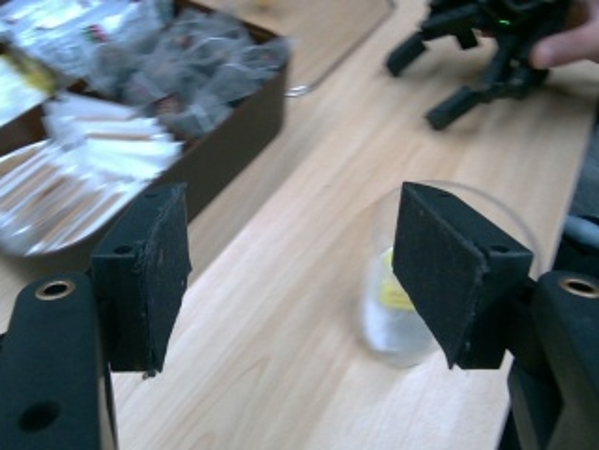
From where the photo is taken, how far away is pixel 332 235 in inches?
11.38

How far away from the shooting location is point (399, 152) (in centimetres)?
34.3

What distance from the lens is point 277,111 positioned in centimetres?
31.9

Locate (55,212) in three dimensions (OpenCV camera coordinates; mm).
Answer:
(-139, -7, 220)

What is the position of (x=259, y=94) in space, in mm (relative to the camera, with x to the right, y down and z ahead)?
(-28, -90, 279)

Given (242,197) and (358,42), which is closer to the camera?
(242,197)

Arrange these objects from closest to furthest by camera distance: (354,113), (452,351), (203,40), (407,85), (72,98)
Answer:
(452,351) → (72,98) → (203,40) → (354,113) → (407,85)

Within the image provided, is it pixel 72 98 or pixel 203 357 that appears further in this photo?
pixel 72 98

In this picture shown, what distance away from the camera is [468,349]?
0.085 m

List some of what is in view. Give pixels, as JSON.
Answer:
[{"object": "cup", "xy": [392, 329]}]

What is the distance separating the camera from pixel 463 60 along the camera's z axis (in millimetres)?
432

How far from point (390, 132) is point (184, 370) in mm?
254

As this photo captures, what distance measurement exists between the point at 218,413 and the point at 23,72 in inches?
12.39

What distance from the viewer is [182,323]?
242 mm

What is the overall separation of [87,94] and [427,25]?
0.970ft

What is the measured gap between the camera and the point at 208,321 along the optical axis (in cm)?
24.4

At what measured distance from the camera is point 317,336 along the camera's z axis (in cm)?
24.6

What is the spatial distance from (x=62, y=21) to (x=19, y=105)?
8.1 cm
